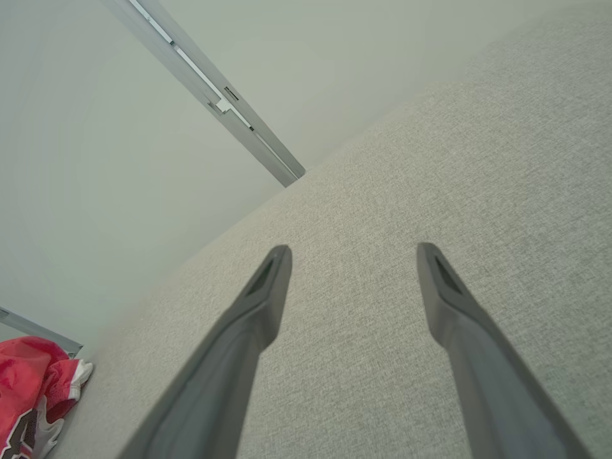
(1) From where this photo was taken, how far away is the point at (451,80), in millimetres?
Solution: Roughly 365 millimetres.
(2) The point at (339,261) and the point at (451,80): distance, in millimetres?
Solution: Best guess: 275 millimetres.
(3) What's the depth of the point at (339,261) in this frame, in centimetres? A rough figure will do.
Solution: Maybe 27 centimetres.
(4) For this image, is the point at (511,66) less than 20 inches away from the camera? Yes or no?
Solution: Yes.
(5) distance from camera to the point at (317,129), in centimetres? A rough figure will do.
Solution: Estimated at 74 centimetres.
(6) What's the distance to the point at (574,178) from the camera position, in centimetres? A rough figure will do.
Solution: The camera is 18 centimetres from the point at (574,178).
